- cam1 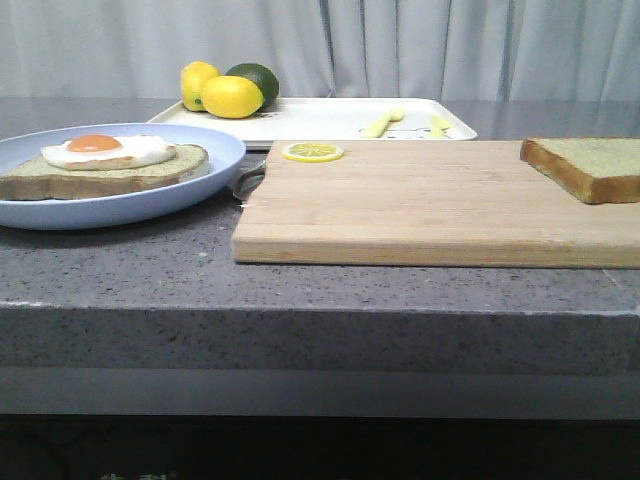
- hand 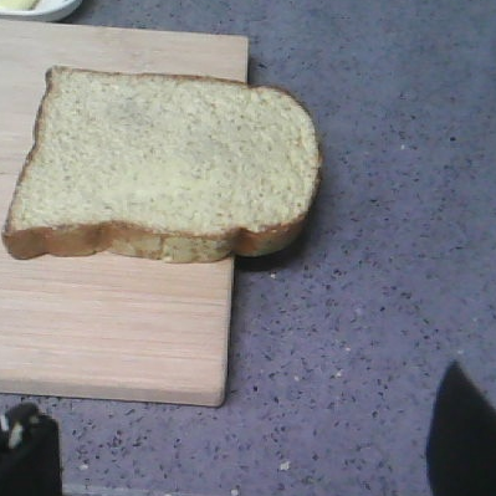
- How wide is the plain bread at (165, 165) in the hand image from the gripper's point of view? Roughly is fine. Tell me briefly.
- Somewhere near 5 inches.
